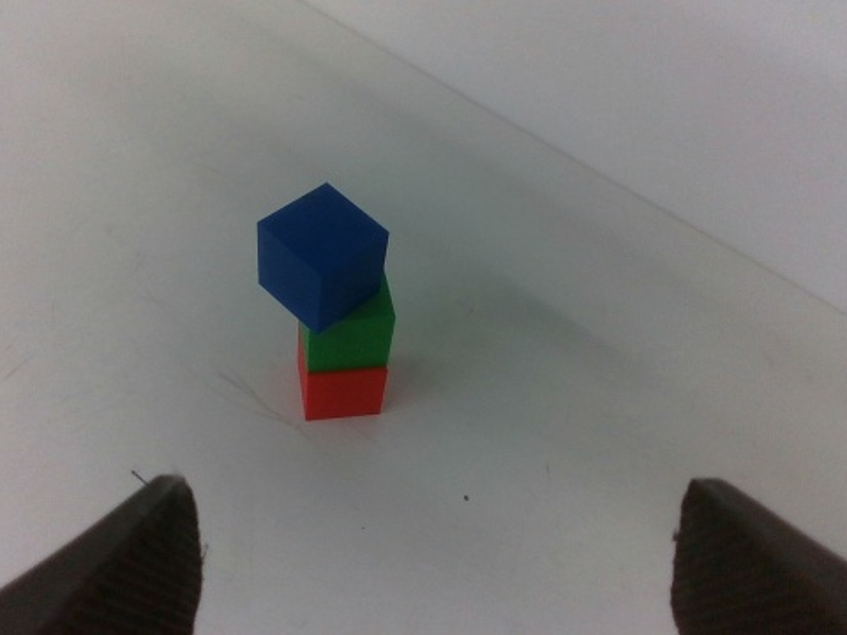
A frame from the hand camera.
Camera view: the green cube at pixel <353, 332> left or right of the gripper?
left
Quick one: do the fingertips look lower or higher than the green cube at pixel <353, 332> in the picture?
lower
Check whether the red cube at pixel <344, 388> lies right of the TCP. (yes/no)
no
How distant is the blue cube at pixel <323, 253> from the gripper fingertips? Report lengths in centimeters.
31.0
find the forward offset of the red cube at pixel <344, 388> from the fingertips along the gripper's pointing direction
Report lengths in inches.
13.9
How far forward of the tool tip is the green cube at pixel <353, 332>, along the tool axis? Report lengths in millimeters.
332
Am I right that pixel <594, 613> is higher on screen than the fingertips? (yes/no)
no
